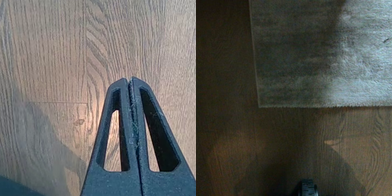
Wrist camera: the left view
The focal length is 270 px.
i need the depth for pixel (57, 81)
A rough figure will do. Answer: 48 centimeters
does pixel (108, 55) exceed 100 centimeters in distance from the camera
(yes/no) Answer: no
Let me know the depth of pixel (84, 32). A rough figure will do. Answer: 44 centimeters
